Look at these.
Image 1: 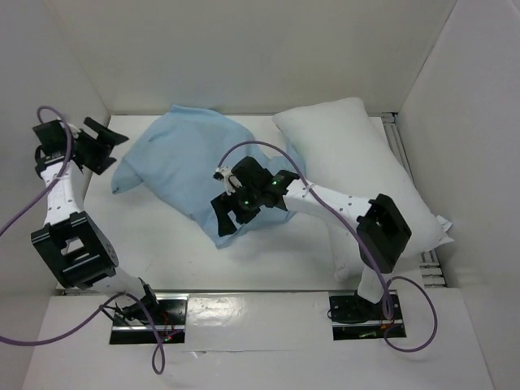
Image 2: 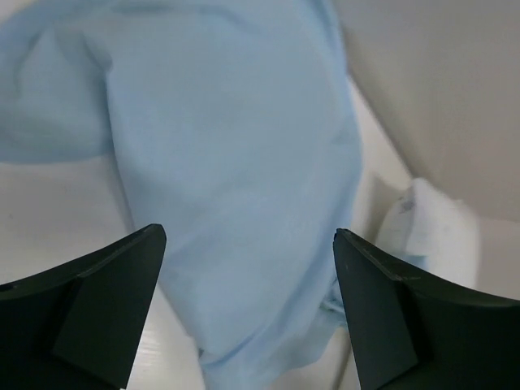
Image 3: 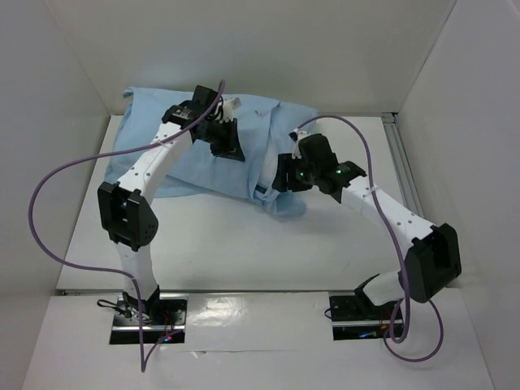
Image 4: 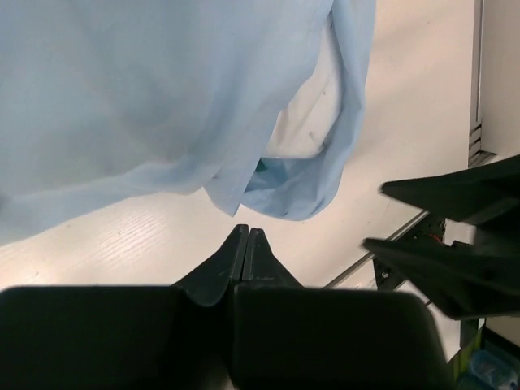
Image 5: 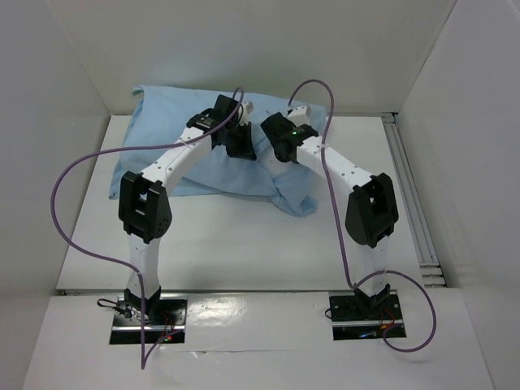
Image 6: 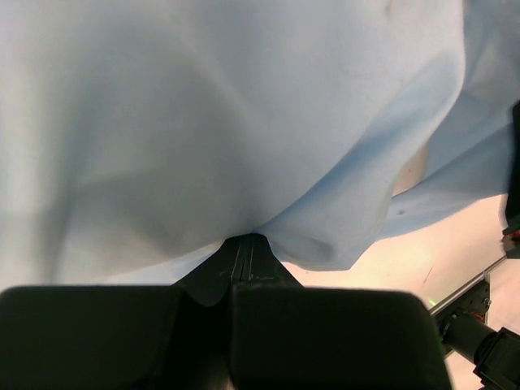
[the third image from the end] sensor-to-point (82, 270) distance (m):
0.310
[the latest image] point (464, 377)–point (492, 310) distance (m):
0.137
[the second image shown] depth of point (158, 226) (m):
0.145
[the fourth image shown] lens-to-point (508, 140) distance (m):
0.624
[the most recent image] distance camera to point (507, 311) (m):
0.632
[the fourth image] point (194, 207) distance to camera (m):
0.351
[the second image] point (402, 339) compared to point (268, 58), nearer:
point (402, 339)
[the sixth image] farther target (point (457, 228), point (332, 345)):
point (457, 228)
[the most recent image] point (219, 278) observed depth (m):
0.084
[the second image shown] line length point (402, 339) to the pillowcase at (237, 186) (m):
0.316
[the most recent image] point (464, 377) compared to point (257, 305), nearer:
point (257, 305)
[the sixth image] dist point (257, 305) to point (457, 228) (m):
0.539
